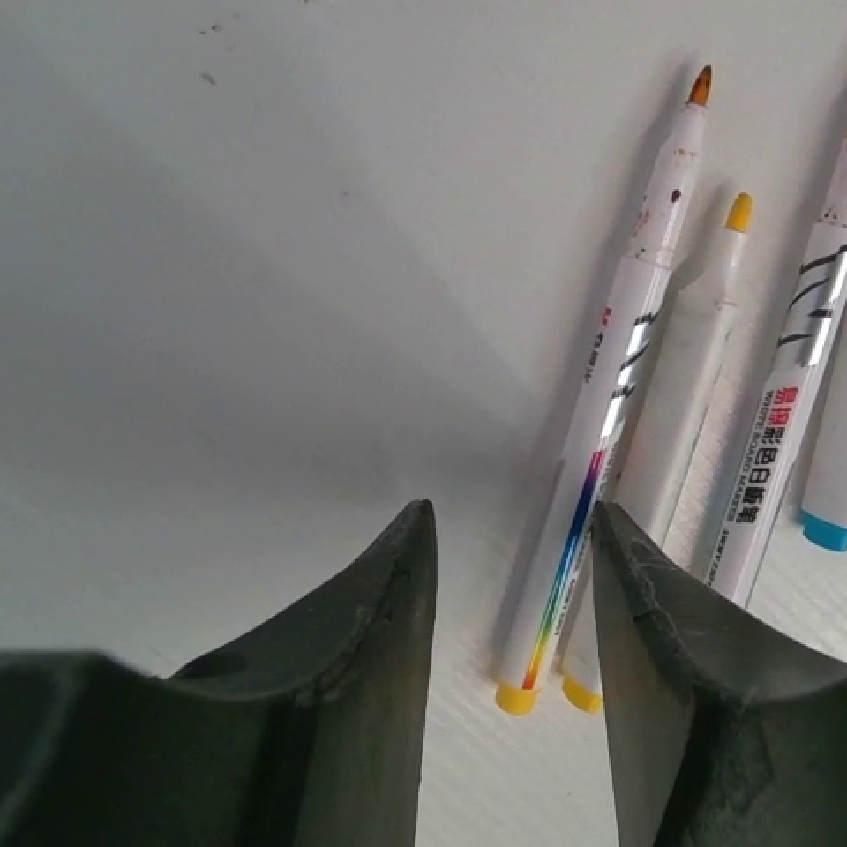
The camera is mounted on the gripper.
Ranked by vertical place in the image, with rank 1 nearest the top edge, which of the white pen near 782,410 or the yellow cap near 569,689 has the lower-numbered rank? the white pen
Taking x as the pixel column, increasing rightward, which object would argmax over x return: the white pen near 782,410 or the yellow cap near 569,689? the white pen
If a robot misplaced the white pen near 782,410 onto the yellow cap near 569,689's location, which direction in the image fixes it, right or left? right
